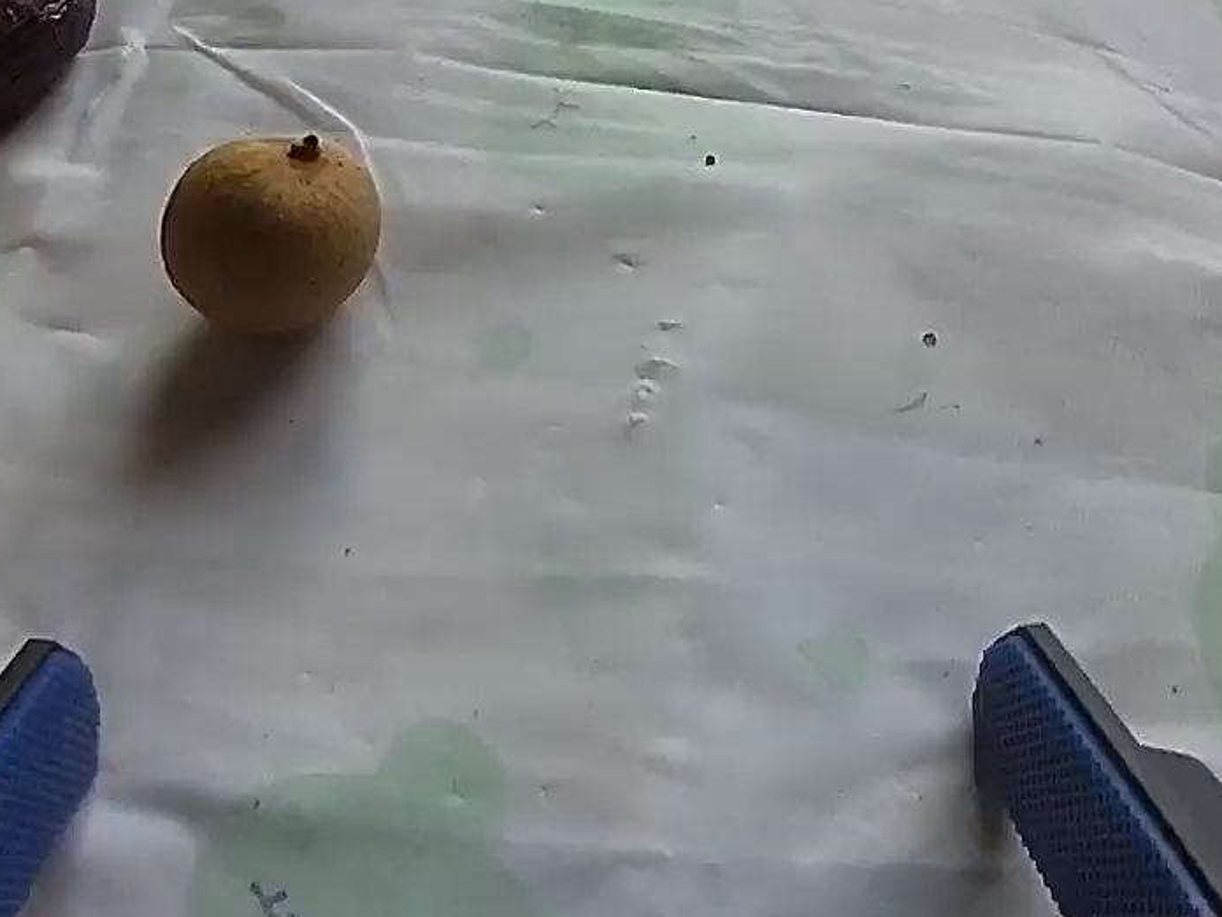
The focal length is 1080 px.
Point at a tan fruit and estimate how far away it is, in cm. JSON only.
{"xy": [274, 236], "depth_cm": 12.9}
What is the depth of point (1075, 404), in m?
0.132
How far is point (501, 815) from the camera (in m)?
0.104
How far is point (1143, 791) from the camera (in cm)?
7.5
